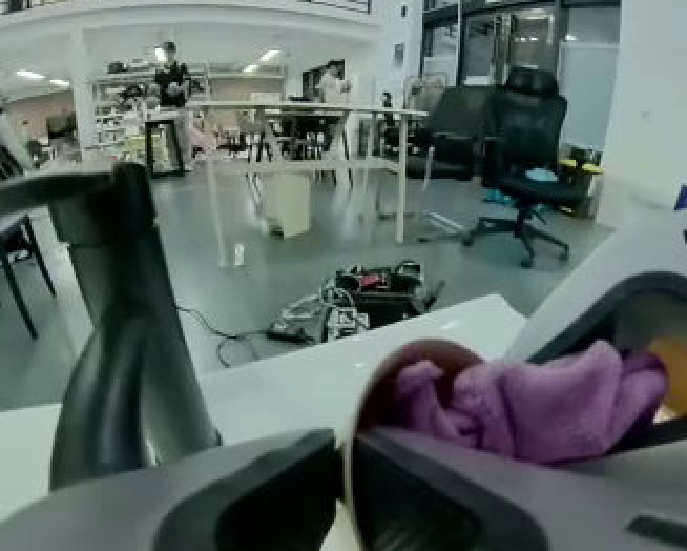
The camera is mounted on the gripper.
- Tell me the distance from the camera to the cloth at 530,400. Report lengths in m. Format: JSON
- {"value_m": 0.091}
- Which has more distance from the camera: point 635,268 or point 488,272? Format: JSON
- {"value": "point 488,272"}
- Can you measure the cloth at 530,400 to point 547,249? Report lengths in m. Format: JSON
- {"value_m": 2.279}
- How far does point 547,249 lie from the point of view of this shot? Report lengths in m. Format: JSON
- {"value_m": 1.938}
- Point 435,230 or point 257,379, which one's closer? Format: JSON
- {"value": "point 257,379"}
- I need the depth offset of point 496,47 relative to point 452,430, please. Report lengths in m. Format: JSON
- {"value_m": 3.642}
